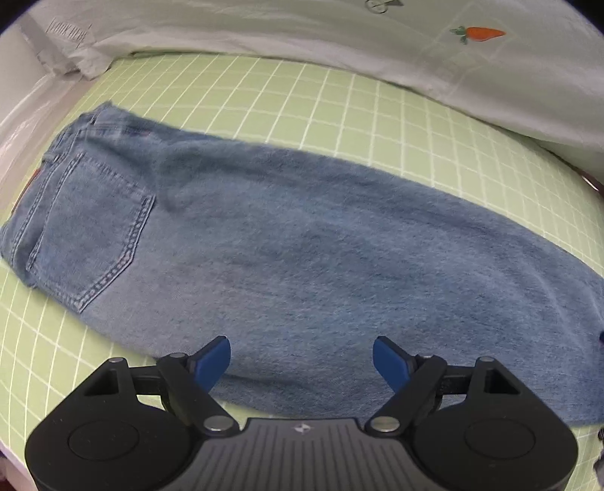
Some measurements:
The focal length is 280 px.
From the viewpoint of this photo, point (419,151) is 28 cm away.
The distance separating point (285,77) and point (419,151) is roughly 21 cm.
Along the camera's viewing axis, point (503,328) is 21 cm out.
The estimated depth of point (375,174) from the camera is 23 cm.
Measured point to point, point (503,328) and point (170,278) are 29 cm apart.
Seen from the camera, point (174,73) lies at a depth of 32 cm.
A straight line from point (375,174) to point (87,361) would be 31 cm long.
